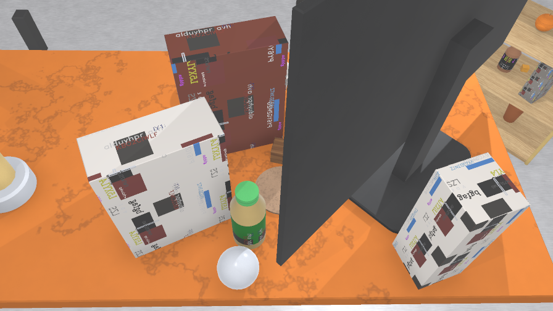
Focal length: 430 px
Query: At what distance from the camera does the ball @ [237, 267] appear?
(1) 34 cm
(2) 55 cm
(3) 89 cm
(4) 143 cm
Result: 2
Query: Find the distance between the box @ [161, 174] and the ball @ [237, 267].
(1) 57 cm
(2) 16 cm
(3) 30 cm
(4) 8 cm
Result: 2
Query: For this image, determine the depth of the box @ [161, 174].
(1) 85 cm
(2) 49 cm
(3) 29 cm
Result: 2
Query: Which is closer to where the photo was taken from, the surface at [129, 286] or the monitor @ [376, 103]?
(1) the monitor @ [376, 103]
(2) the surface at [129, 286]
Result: 1
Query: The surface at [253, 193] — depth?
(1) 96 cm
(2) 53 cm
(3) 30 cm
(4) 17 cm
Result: 2
